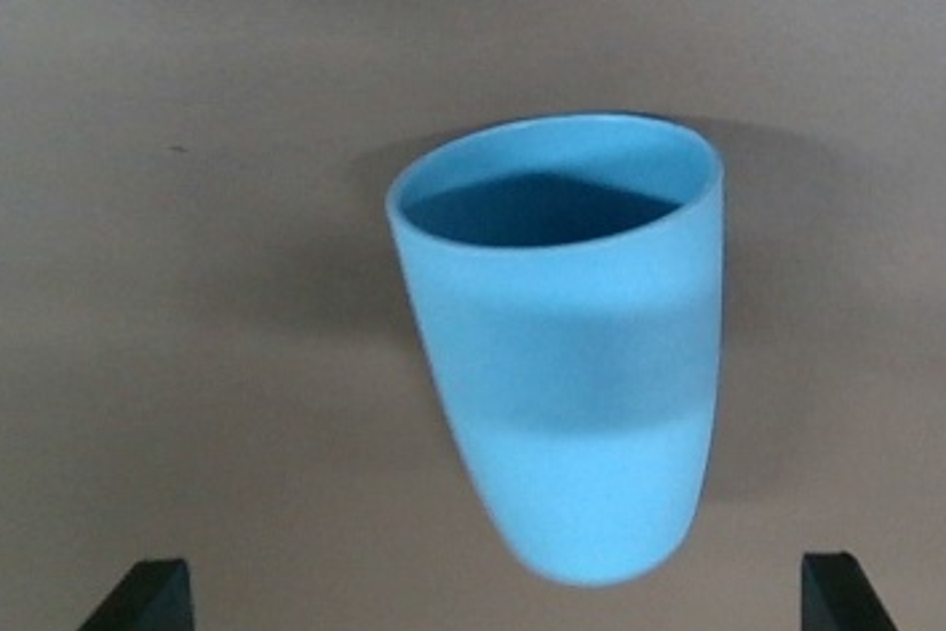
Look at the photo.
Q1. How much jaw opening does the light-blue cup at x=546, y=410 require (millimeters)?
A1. 72

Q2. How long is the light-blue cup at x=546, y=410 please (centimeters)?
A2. 12.4

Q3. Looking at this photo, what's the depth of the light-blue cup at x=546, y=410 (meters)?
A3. 0.241

